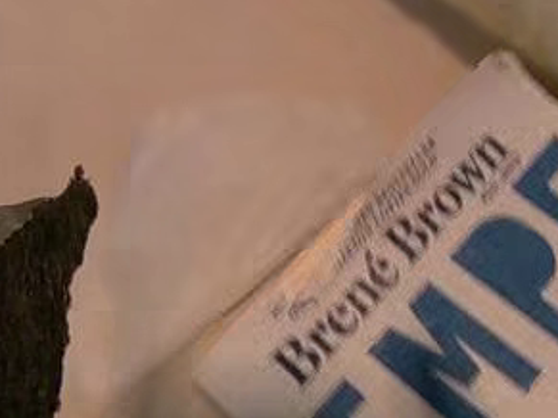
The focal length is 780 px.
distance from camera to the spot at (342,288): 24.0 centimeters
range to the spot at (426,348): 23.0 centimeters
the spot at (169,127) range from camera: 28.6 centimeters
